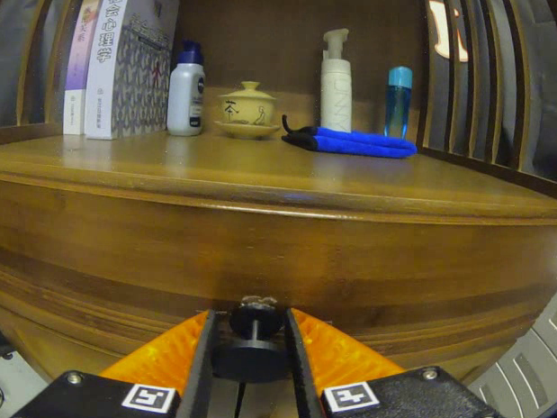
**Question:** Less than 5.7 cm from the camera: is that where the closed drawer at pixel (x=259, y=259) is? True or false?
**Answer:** false

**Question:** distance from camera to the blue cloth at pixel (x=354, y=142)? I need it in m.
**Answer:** 0.315 m

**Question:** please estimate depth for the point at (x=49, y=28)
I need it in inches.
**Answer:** 7.6 in

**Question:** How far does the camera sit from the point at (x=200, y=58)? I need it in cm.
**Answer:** 31.7 cm

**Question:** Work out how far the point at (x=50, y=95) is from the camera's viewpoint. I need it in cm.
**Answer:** 25.0 cm

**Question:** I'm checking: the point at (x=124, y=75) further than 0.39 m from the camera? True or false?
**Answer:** false

